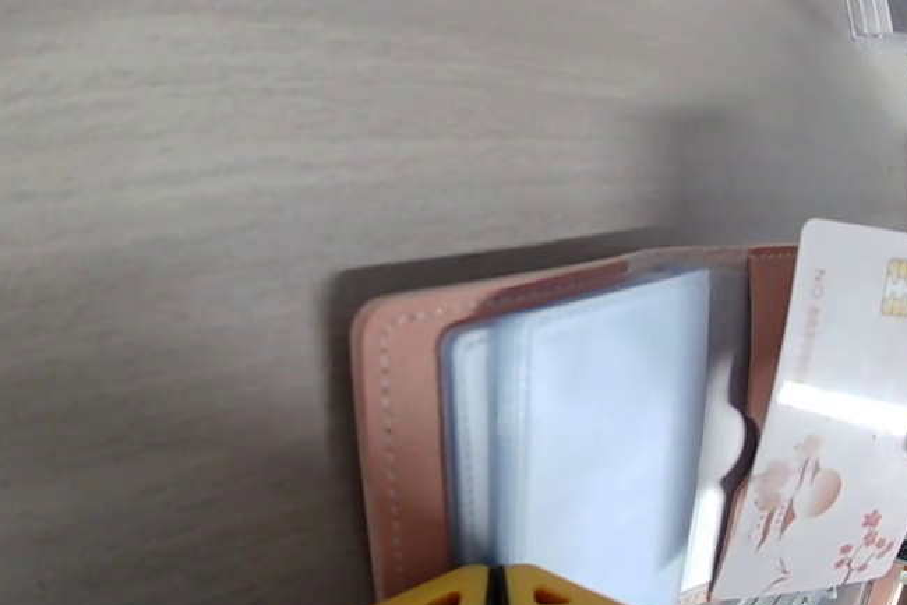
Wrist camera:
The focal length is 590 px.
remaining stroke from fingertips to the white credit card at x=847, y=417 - 0.020 m
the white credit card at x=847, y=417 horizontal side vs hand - Right
